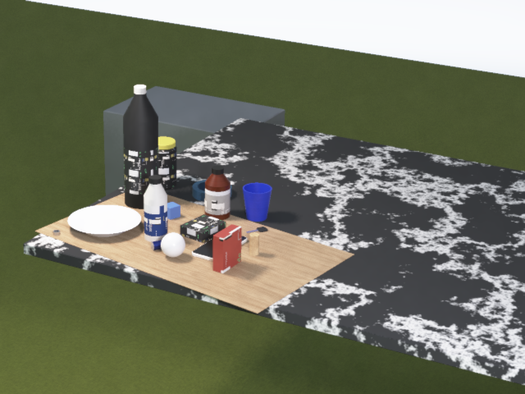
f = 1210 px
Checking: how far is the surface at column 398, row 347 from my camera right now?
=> 2.48m
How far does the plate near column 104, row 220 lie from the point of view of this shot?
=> 2.99m
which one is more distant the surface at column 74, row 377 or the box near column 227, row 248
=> The surface at column 74, row 377
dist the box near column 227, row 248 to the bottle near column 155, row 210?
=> 0.23m
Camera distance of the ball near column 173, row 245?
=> 2.78m
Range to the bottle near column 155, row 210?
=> 2.85m
